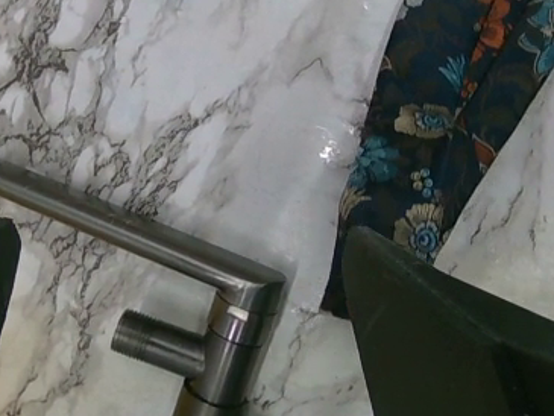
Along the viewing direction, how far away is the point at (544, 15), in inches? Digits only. 9.1
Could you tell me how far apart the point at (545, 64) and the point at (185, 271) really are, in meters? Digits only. 0.162
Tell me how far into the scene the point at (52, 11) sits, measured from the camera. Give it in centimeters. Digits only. 27.3
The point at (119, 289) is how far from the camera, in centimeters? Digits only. 28.4
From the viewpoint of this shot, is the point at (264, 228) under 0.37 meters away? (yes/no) yes
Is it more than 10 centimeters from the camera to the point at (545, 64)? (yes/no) yes
